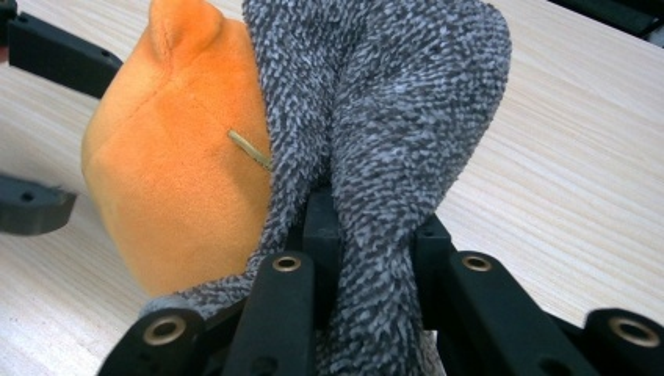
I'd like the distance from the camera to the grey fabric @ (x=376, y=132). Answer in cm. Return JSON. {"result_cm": 8.5}
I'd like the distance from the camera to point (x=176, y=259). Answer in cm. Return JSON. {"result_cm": 10.5}
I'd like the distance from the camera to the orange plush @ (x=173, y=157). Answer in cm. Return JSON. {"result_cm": 12.0}
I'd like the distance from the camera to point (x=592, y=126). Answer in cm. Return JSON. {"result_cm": 28.3}
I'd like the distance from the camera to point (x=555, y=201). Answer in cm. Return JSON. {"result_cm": 24.0}
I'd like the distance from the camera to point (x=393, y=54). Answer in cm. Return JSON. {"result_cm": 9.0}
